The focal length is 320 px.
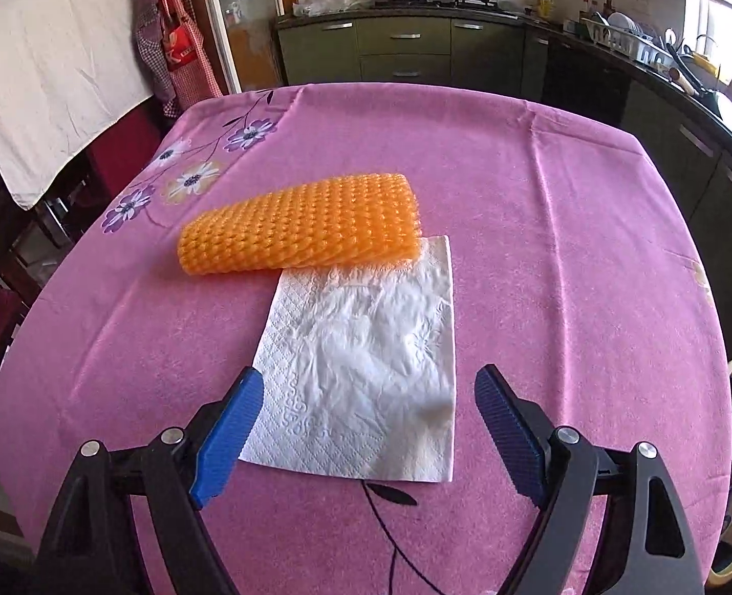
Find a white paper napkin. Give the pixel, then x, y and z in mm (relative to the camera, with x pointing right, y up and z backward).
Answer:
(368,362), at (1, -29, -137)

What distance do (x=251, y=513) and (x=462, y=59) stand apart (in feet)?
5.92

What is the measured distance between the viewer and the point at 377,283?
0.529 ft

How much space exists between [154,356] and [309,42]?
1.70 metres

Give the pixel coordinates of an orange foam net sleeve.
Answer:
(302, 224)

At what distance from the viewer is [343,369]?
13.6cm

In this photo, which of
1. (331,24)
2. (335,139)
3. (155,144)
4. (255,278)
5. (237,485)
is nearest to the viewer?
(237,485)

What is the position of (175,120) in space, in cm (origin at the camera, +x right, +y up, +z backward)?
(-80.1, 74.1, -99.2)

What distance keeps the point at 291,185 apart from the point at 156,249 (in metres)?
0.12

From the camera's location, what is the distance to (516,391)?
0.12 meters

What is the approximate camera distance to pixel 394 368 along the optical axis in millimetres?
134

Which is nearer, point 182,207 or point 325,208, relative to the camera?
point 325,208

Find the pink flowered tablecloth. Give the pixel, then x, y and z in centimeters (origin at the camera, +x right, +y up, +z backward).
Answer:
(547,198), at (13.4, 7.2, -19.7)

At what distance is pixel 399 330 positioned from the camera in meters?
0.14

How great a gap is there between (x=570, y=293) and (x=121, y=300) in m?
0.29

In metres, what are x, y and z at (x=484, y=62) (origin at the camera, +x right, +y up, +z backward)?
(0.616, 1.213, -1.210)

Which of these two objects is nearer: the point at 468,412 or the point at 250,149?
the point at 468,412

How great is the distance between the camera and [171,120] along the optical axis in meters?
0.99

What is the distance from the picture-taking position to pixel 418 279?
16.1cm

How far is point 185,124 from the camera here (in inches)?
14.14
